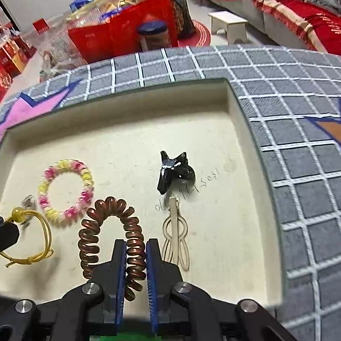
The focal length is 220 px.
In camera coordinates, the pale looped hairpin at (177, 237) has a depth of 0.163 metres.
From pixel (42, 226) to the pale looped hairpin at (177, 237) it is 0.133 metres.
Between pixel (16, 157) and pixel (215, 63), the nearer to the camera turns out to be pixel (16, 157).
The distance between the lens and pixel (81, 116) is 0.238 metres.
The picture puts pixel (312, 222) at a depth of 0.158 metres.
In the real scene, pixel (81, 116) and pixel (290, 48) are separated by 0.370 metres, point to point.
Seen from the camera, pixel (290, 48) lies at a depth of 0.305 metres.
